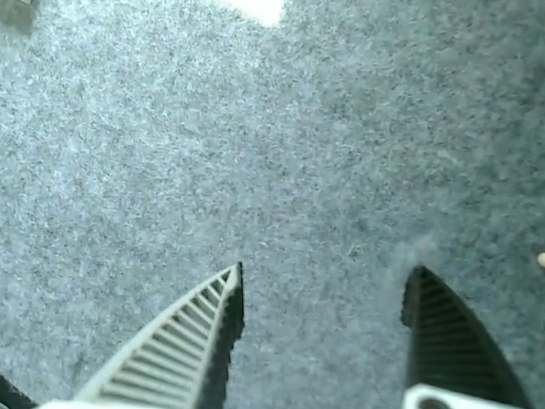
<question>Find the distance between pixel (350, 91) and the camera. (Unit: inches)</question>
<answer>~6.9 inches</answer>
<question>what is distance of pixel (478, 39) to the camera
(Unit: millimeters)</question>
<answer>~164 millimeters</answer>
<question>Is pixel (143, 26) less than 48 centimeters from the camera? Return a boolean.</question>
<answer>true</answer>
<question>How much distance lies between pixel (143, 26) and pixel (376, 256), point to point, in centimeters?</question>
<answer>~14.9 centimeters</answer>
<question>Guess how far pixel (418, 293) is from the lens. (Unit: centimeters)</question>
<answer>~11.3 centimeters</answer>
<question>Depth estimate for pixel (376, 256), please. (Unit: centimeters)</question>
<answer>~17.5 centimeters</answer>
